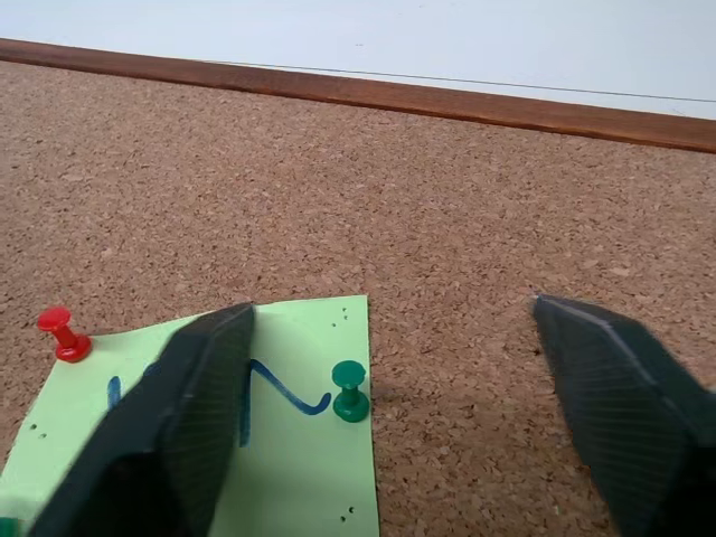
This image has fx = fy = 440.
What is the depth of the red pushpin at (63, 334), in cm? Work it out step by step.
True size ≈ 1.4 cm
Endpoints: (45, 311), (82, 359)
Size in pixels = √((82 − 45)² + (359 − 311)²) = 61 px
Depth = focal length × true size / size in pixels = 440 × 1.4 / 61 = 10.1 cm
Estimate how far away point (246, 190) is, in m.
0.144
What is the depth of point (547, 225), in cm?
12.6
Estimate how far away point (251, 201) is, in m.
0.141
